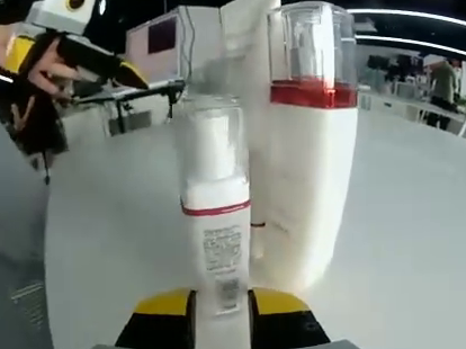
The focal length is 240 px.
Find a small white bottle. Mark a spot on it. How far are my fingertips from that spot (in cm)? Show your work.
Where the fingertips would meet: pixel (242, 284), depth ≈ 12.8 cm
Small white bottle: pixel (209, 124), depth ≈ 8.1 cm
Ahead = object depth - fingertip depth = 8.1 - 12.8 = -4.7 cm
Right of the fingertips ≈ -1.6 cm
Down from the fingertips ≈ -7.7 cm
Straight-line distance = √(ahead² + right² + down²) = √((-4.7)² + (-1.6)² + (-7.7)²) = 9.2 cm
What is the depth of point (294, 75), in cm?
10.1
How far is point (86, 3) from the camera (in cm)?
18.8
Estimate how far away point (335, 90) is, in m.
0.089
